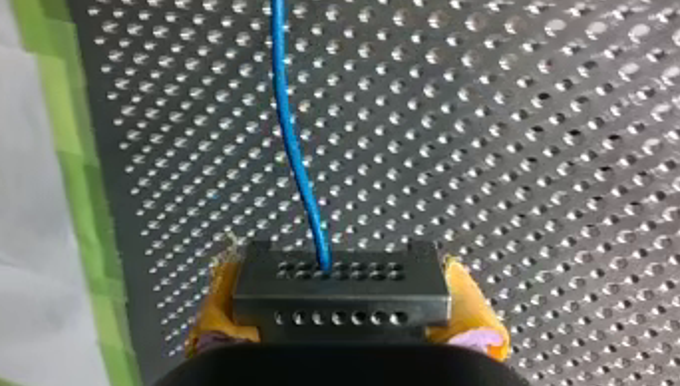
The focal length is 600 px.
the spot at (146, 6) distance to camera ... 0.384 m
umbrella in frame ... no
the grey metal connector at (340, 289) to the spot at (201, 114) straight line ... 0.323 m
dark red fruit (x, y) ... dark red fruit not visible
